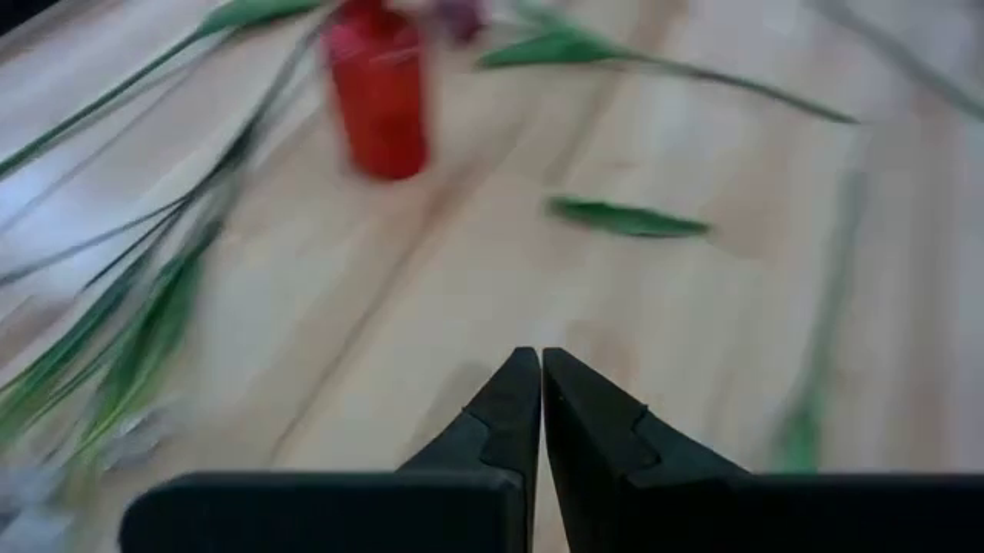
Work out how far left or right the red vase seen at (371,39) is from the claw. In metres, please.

left 0.072 m

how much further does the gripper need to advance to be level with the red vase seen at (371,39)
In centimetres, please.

17.0 cm

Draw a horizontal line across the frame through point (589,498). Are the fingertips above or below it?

above

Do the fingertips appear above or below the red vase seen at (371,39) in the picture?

below

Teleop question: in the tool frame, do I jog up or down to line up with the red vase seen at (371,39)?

up

